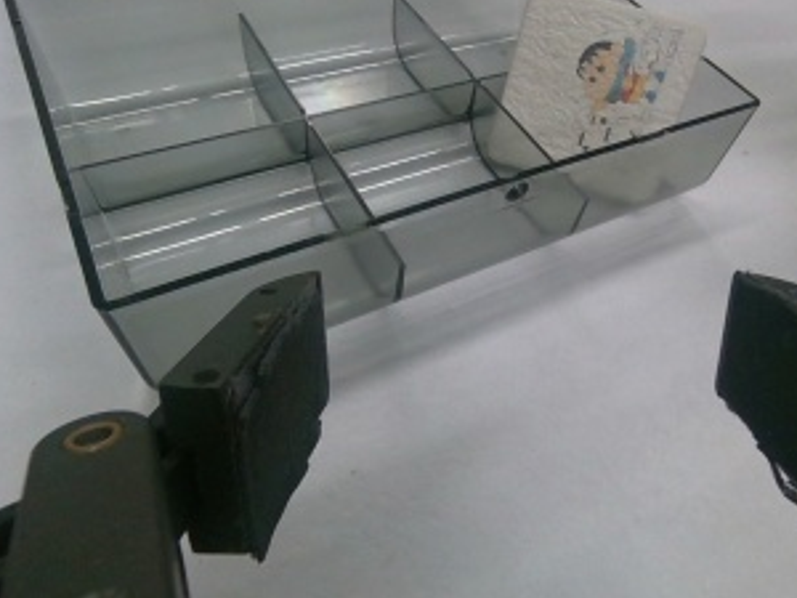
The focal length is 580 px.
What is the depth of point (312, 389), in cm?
8.2
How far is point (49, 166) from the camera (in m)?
0.177
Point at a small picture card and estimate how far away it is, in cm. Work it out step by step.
Pixel: (604, 62)
Edge pixels: (513, 60), (682, 106)
Size in pixels = sqrt((682 - 513)^2 + (106 - 60)^2) = 175 px
Real size: about 5.7 cm
Distance from the camera = focal length * real size / size in pixels = 580 * 5.7 / 175 = 18.9 cm
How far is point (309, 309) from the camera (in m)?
0.080
